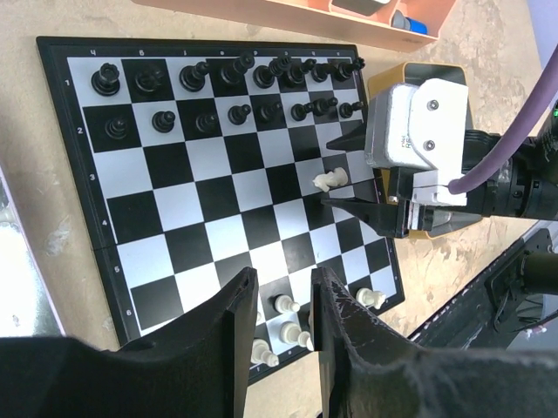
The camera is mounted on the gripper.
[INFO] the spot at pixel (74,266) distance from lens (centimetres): 26.6
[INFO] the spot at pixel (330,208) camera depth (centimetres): 36.1
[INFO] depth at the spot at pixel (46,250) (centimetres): 25.9
